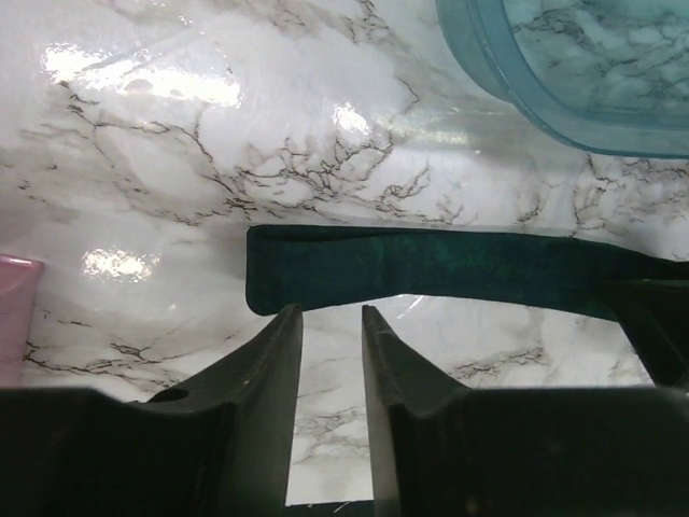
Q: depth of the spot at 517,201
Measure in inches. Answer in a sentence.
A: Along the camera's viewing axis, the spot at 517,201 is 9.8 inches out.
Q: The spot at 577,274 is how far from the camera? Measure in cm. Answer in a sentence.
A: From the viewpoint of this photo, the spot at 577,274 is 26.5 centimeters away.
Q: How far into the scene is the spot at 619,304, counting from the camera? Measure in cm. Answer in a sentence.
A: Measured from the camera, the spot at 619,304 is 26.0 centimeters away.
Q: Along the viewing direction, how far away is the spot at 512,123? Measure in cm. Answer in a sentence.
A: The estimated depth of the spot at 512,123 from the camera is 23.3 centimeters.
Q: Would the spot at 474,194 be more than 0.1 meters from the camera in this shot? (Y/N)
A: Y.
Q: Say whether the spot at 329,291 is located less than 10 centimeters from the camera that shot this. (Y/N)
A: N.
